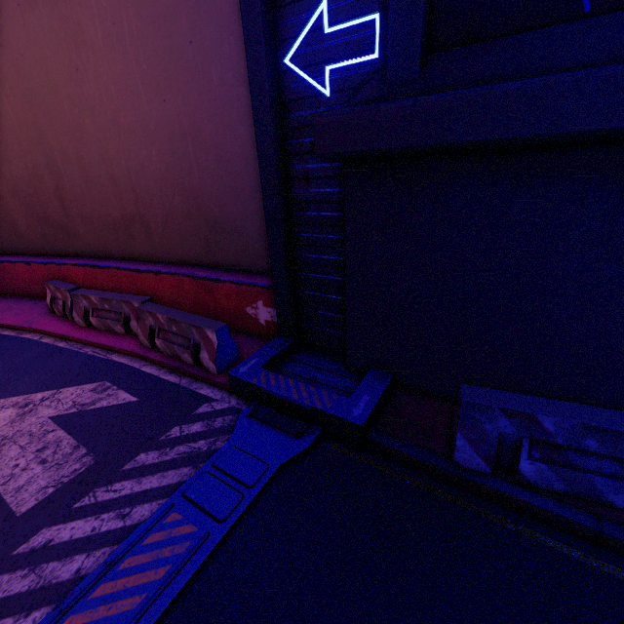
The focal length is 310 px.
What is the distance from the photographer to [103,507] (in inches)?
147

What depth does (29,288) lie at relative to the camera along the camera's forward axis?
10.2 metres

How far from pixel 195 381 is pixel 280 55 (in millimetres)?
5485

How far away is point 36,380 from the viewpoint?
6.24 metres

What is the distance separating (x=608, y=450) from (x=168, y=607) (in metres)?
4.47

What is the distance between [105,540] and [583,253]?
5.95 metres

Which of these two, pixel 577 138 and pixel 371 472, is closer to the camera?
pixel 577 138

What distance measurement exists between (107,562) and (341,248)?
189 inches

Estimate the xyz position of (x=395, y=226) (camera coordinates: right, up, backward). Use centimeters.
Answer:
(111, 114, -417)

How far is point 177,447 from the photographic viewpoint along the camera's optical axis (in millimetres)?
4512

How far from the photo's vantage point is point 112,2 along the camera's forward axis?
19.9ft

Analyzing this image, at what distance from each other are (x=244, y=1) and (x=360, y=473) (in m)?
6.43

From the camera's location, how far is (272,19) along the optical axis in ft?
14.1

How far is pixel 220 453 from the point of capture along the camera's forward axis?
14.0ft

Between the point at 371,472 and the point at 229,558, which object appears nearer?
the point at 229,558

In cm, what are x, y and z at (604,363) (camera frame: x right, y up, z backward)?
(331, -58, -353)

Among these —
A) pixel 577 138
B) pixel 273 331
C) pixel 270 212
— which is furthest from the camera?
pixel 273 331

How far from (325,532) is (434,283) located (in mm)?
3247

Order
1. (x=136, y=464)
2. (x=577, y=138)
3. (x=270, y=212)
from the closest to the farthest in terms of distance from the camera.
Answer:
(x=577, y=138)
(x=136, y=464)
(x=270, y=212)

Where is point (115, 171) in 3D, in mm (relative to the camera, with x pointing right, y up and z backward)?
(-4910, 3521, -7797)

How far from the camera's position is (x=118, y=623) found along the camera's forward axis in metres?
2.70

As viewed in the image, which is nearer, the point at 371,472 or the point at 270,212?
the point at 371,472

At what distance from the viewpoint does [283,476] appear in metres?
3.98
